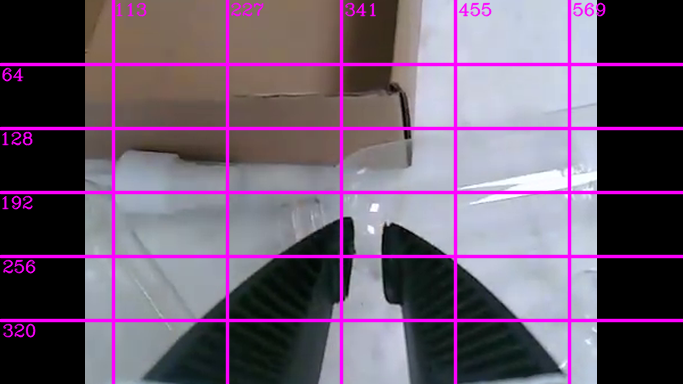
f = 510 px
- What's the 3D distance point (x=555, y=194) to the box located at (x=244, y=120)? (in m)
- 0.122 metres
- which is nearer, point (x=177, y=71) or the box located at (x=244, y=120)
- the box located at (x=244, y=120)
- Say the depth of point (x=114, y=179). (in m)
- 0.198 metres
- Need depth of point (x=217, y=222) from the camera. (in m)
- 0.211 metres
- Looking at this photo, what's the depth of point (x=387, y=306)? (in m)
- 0.189 metres
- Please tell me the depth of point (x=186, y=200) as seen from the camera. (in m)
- 0.202 metres
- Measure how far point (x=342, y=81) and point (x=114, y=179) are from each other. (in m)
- 0.104 metres
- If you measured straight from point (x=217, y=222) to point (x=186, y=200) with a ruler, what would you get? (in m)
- 0.016 metres
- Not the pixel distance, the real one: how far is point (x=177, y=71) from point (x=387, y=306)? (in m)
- 0.150 metres
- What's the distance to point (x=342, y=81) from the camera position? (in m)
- 0.239 metres
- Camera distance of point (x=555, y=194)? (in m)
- 0.198 metres
